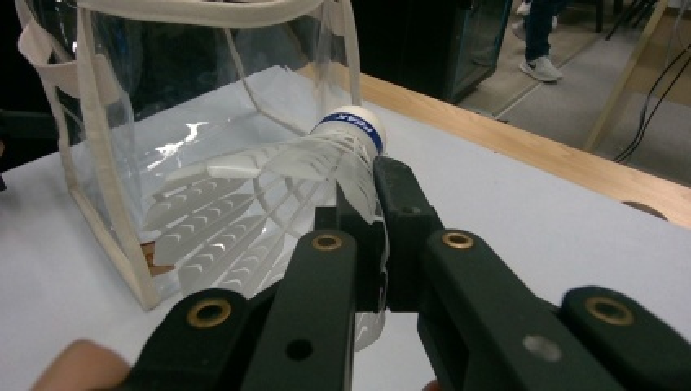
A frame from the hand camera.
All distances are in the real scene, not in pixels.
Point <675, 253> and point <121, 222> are 17 inches apart.
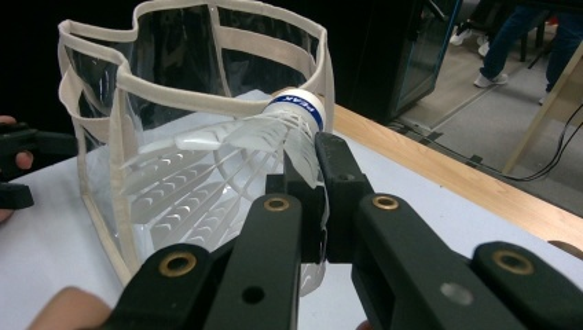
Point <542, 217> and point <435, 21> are 57 inches apart.
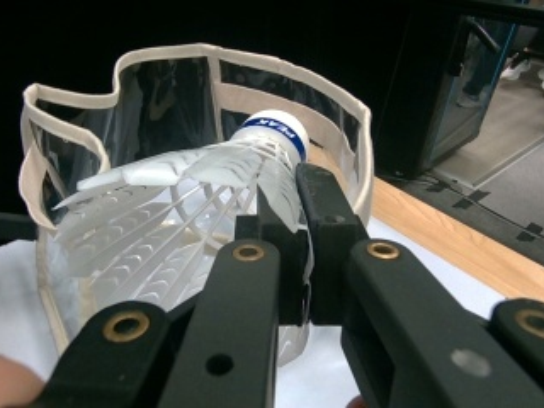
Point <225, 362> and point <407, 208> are 20 inches apart.
